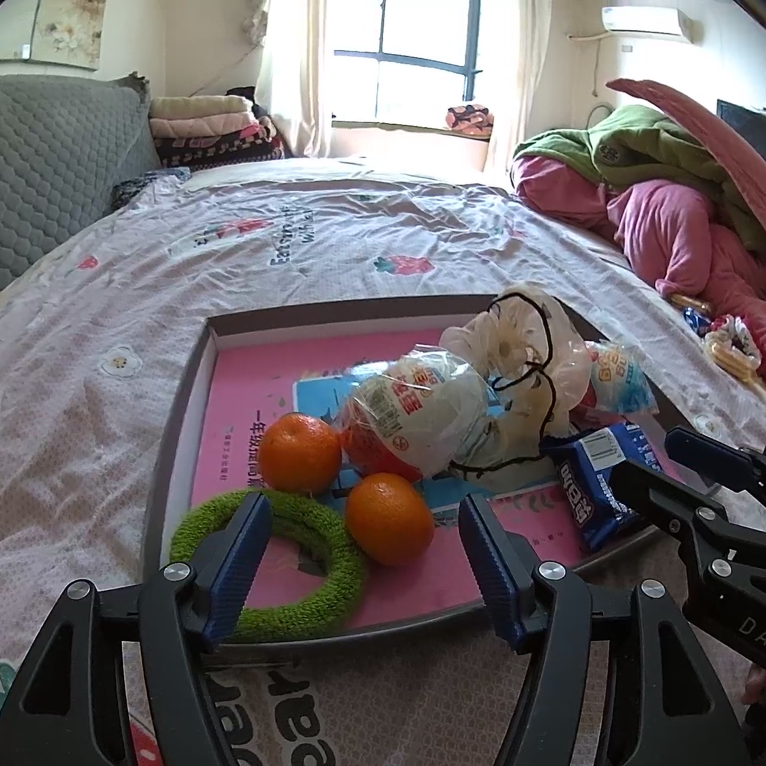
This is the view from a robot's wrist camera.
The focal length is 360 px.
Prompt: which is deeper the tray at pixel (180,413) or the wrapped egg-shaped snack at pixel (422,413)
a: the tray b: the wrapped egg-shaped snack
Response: a

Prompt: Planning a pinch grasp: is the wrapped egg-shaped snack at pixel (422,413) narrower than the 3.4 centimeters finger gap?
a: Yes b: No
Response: b

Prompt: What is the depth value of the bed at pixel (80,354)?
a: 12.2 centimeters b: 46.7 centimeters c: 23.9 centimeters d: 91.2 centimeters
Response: c

